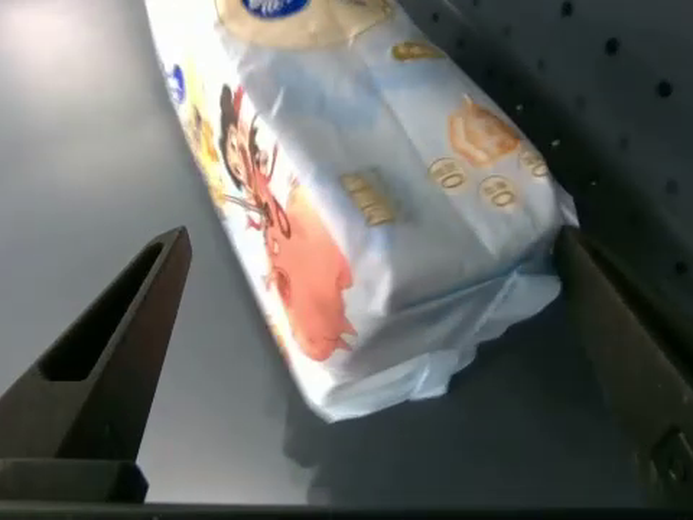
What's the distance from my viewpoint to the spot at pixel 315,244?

About 12.3 cm.

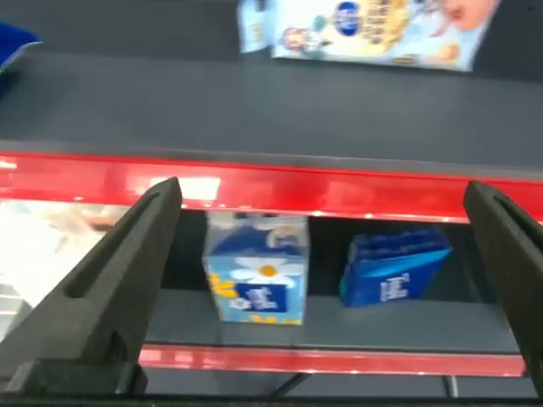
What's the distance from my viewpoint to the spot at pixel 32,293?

About 55.5 cm.

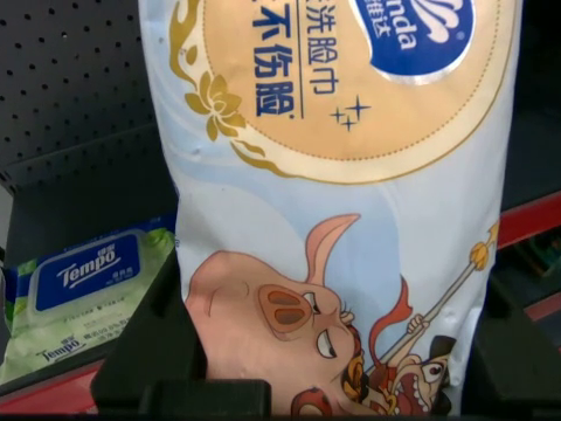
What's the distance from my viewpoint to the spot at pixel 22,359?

About 34.0 cm.

